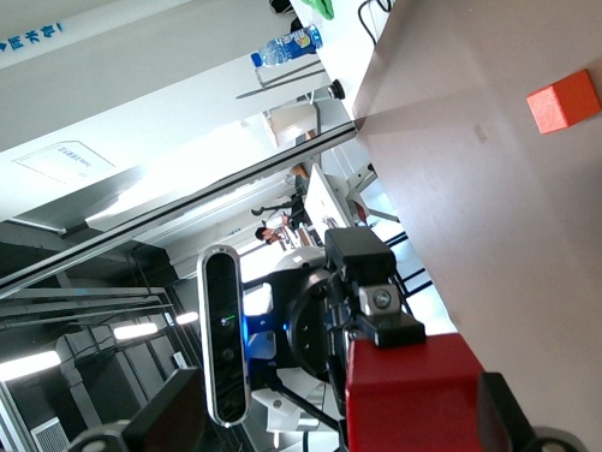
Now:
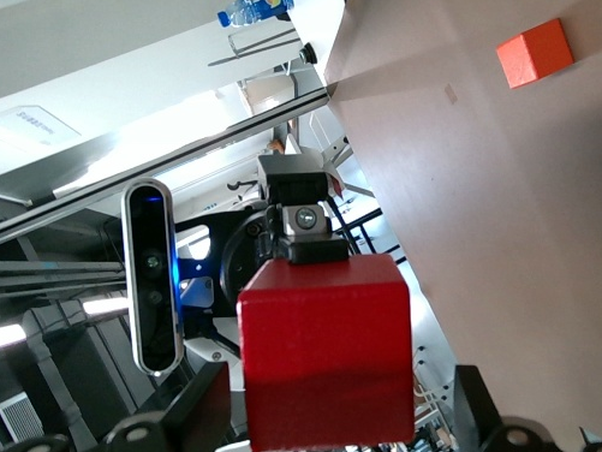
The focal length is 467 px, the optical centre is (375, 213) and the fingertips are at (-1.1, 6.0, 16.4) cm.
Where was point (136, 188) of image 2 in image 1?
[211, 255]
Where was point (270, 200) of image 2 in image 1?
[346, 277]
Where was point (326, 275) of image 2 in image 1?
[410, 359]
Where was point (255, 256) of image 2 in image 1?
[321, 318]
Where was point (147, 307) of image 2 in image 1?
[221, 363]
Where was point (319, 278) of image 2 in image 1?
[405, 362]
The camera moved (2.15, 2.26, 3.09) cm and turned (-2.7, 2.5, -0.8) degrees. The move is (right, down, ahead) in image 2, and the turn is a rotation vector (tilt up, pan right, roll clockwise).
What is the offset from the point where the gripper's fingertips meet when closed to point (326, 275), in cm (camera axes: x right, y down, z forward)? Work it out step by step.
Same point in image 1: (410, 359)
Lens distortion: small
With the camera's turn undone = (410, 359) rotated by (2.7, -2.5, 0.8) degrees = (387, 335)
Disparity in x = 387 - 326 = 61 px
Pixels from centre = 387 - 375 = 12 px
Depth = (focal length * move right - pixels from centre * move ahead) / disparity = (467 * 2.15 - 12 * 3.09) / 61 = (1004.05 - 37.08) / 61 = 966.97 / 61 = 15.9 cm
Right of the camera = (x - centre x) * depth / focal length = (326 - 375) * 15.9 / 467 = -1.7 cm
Down from the camera = (y - centre y) * depth / focal length = (275 - 213) * 15.9 / 467 = 2.1 cm
Offset = (right, down, depth) - fingertips = (-1.7, 2.1, 15.9) - (-1.1, 6.0, 16.4) = (-0.6, -3.9, -0.5) cm
If I closed now, would that point be between the fingertips? no
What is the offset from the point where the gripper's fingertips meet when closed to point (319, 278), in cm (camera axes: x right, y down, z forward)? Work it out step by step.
Same point in image 1: (405, 362)
Lens distortion: small
With the camera's turn undone = (405, 362) rotated by (2.7, -2.5, 0.8) degrees = (382, 338)
Disparity in x = 382 - 319 = 63 px
Pixels from centre = 382 - 375 = 7 px
Depth = (focal length * move right - pixels from centre * move ahead) / disparity = (467 * 2.15 - 7 * 3.09) / 63 = (1004.05 - 21.63) / 63 = 982.42 / 63 = 15.6 cm
Right of the camera = (x - centre x) * depth / focal length = (319 - 375) * 15.6 / 467 = -1.9 cm
Down from the camera = (y - centre y) * depth / focal length = (278 - 213) * 15.6 / 467 = 2.2 cm
Offset = (right, down, depth) - fingertips = (-1.9, 2.2, 15.6) - (-1.1, 6.0, 16.4) = (-0.8, -3.8, -0.8) cm
If I closed now, would that point be between the fingertips? no
